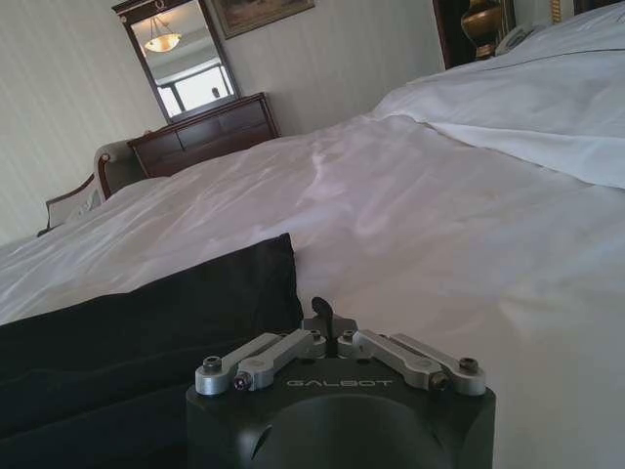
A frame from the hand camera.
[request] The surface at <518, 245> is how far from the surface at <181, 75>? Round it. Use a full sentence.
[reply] The surface at <518, 245> lies at a distance from the surface at <181, 75> of about 12 feet.
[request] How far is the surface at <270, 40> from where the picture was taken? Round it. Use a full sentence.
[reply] The z-distance from the camera to the surface at <270, 40> is 11 feet.
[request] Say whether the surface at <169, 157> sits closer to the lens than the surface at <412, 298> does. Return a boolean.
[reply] False
